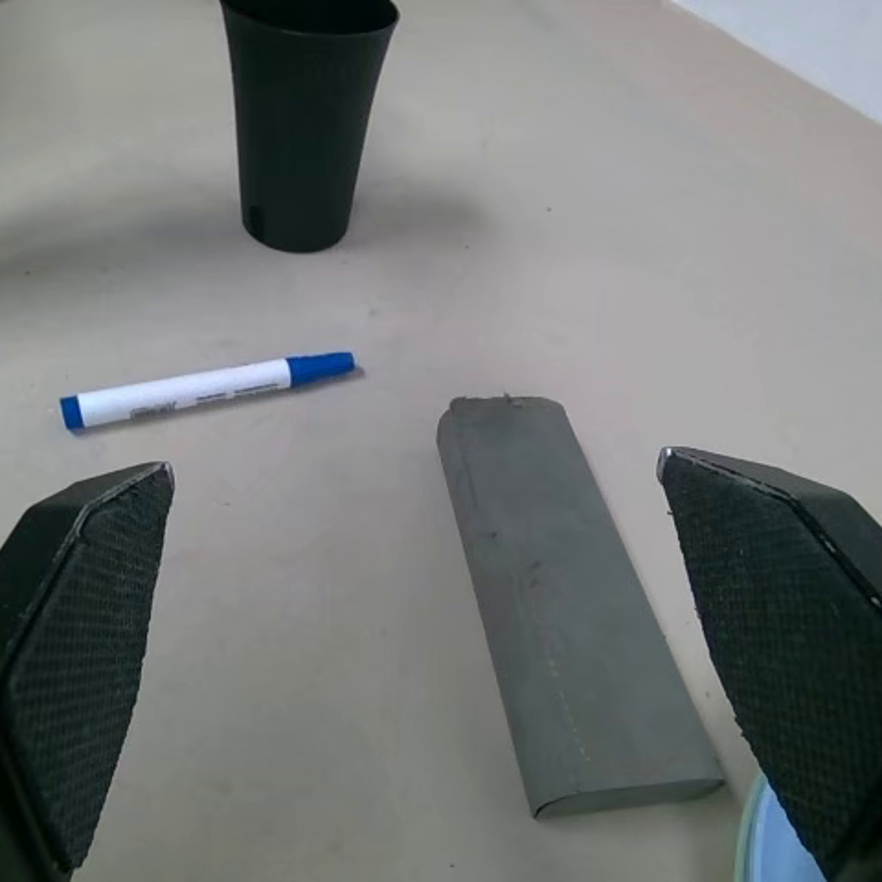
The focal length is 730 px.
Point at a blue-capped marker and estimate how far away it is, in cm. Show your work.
Pixel: (162, 395)
Edges: (62, 415), (353, 359)
Apparent size = √((353 - 62)² + (415 - 359)²) = 296 px
Actual size ≈ 12.7 cm
Depth = focal length × actual size / apparent size = 730 × 12.7 / 296 = 31.3 cm
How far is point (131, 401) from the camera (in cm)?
30.2
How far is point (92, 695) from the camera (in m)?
0.07
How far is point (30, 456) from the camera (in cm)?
29.1
